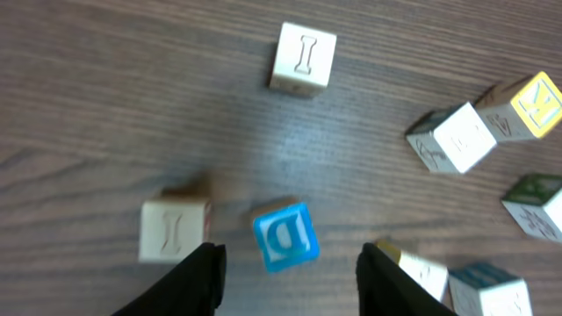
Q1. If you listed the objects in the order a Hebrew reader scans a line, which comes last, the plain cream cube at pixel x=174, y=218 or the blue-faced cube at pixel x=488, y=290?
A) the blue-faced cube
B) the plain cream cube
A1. B

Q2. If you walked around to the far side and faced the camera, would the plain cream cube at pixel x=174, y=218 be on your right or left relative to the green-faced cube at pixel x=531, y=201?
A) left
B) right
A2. B

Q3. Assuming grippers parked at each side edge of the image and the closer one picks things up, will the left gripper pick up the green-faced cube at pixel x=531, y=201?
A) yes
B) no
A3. B

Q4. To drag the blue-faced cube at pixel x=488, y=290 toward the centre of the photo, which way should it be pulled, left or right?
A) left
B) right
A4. A

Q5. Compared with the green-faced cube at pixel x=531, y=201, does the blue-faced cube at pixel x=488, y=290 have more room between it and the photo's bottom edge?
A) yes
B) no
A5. B

